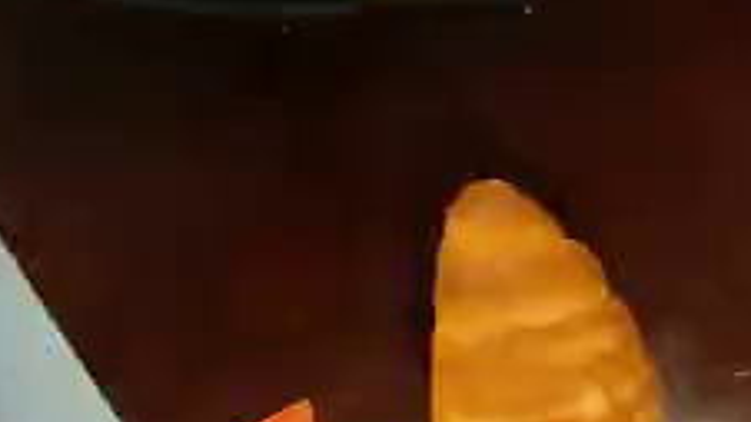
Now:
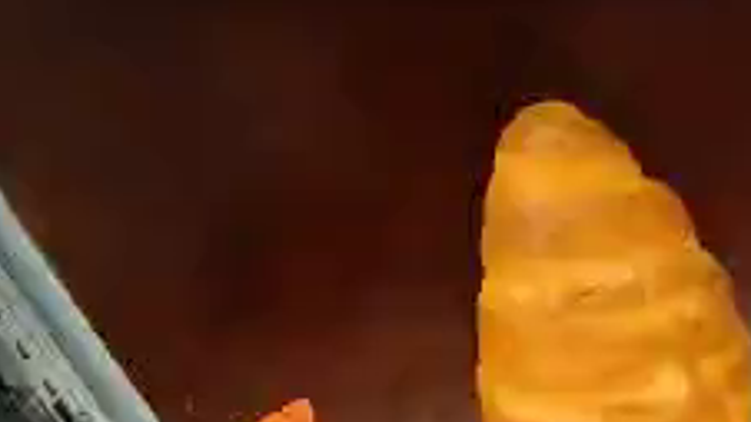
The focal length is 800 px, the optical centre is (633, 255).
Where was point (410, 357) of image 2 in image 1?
[368, 394]
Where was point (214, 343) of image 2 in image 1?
[197, 387]
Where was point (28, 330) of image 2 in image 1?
out of view
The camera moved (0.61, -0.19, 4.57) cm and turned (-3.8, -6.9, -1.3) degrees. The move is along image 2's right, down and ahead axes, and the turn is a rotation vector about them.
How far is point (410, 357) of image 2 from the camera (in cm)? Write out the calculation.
Match in image 1: (368, 394)
Lens distortion: small
Without the rotation = (368, 394) rotated by (3.8, 6.9, 1.3) degrees = (471, 332)
Disparity in x = 471 - 410 = 61 px
Pixels from centre = 471 - 633 = -162 px
Depth = (focal length * move right - pixels from centre * move ahead) / disparity = (800 * 0.61 - (-162) * 4.57) / 61 = (488 - (-740.34)) / 61 = 1228.34 / 61 = 20.1 cm
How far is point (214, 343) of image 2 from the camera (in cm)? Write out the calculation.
Match in image 1: (197, 387)
Lens distortion: small
Without the rotation = (197, 387) rotated by (3.8, 6.9, 1.3) degrees = (316, 319)
Disparity in x = 316 - 214 = 102 px
Pixels from centre = 316 - 633 = -317 px
Depth = (focal length * move right - pixels from centre * move ahead) / disparity = (800 * 0.61 - (-317) * 4.57) / 102 = (488 - (-1448.69)) / 102 = 1936.69 / 102 = 19.0 cm
